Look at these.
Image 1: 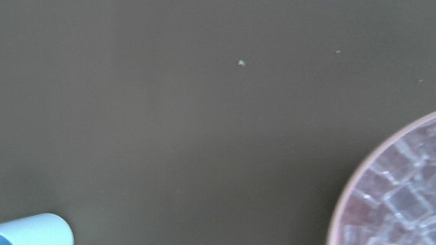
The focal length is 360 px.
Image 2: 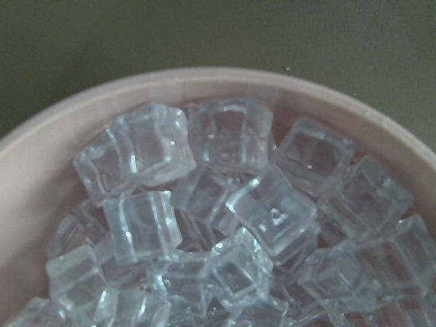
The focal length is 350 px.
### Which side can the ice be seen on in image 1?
right

